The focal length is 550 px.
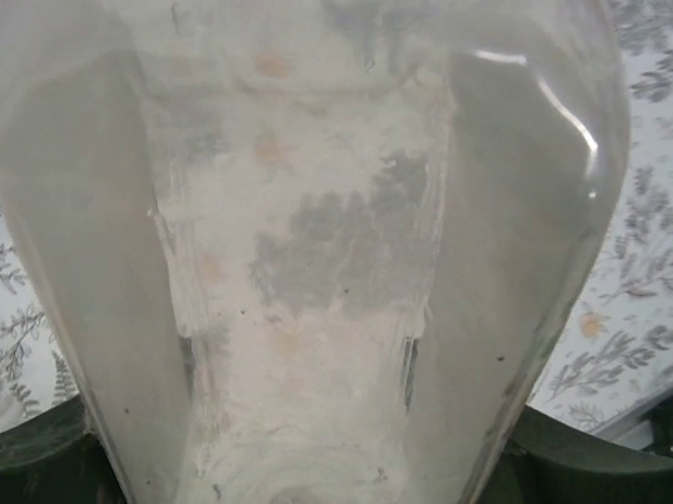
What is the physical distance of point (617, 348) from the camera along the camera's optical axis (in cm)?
37.5

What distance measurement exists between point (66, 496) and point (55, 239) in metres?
0.18

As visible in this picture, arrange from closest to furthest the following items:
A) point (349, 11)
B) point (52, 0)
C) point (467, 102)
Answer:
1. point (52, 0)
2. point (349, 11)
3. point (467, 102)

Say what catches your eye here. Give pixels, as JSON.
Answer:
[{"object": "clear bottle", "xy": [298, 292]}]

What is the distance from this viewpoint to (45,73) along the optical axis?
0.711 ft

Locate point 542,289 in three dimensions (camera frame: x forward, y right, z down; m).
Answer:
(0.336, 0.122, 0.023)

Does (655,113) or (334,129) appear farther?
(655,113)

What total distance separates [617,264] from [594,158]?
0.07 m

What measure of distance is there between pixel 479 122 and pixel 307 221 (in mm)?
103

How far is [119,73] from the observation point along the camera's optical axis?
0.23 metres

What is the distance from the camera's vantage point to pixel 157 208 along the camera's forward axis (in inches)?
9.39

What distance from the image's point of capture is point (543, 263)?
1.085ft

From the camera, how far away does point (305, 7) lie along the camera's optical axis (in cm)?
25.0

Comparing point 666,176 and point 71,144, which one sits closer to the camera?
point 71,144

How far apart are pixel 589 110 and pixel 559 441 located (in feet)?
0.95

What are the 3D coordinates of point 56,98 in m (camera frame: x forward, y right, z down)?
(0.219, -0.116, -0.064)

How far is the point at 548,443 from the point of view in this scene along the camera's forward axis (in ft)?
0.27

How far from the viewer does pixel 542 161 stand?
1.026 feet
